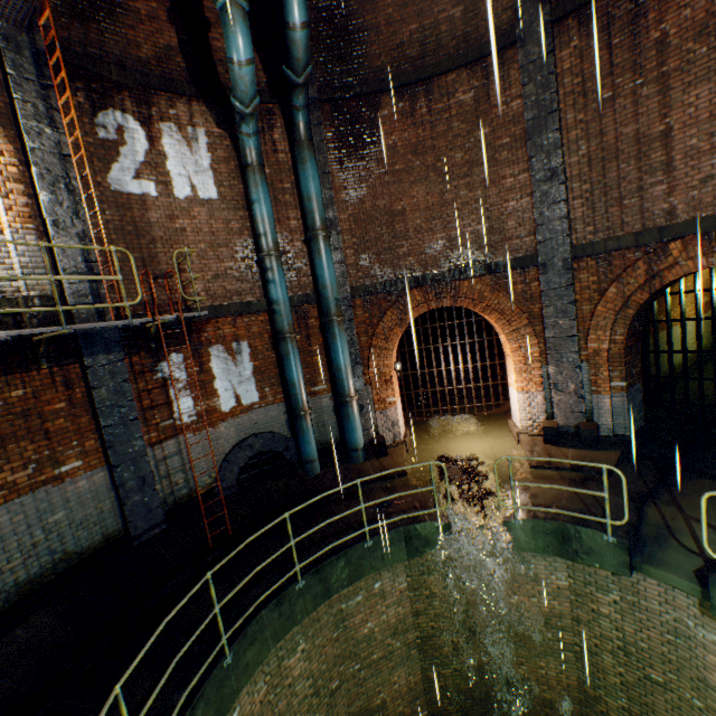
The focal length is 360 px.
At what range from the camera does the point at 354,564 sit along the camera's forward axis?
668cm

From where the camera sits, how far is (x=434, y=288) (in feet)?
31.6

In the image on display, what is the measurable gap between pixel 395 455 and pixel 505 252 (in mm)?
6037

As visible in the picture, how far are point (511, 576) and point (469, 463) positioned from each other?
2.82 meters

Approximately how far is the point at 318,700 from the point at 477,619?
3.50 meters

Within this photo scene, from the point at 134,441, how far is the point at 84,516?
1.46m

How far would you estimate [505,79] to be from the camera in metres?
8.41

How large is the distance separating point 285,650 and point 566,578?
532cm

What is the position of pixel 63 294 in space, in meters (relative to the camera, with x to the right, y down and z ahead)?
(-5.34, -1.14, 6.48)

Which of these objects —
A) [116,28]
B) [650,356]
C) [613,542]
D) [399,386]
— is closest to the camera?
[613,542]

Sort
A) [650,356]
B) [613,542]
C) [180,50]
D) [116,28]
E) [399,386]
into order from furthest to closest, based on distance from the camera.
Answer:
1. [399,386]
2. [650,356]
3. [180,50]
4. [116,28]
5. [613,542]

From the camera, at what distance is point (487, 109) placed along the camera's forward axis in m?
8.67

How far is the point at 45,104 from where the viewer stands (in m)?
6.29

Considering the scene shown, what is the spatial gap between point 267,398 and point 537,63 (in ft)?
32.6

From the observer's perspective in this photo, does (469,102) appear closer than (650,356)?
Yes

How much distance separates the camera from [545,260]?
336 inches

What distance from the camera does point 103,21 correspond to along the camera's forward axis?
7125 millimetres

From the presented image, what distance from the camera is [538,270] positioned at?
28.9 ft

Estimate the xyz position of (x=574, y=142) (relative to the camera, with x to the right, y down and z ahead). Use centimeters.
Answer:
(480, -478, 794)

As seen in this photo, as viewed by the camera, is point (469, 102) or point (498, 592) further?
point (469, 102)

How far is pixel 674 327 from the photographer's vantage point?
38.6 feet

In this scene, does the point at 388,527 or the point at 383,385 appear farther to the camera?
the point at 383,385

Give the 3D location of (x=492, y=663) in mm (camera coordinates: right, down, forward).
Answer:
(2915, 6617, 7742)
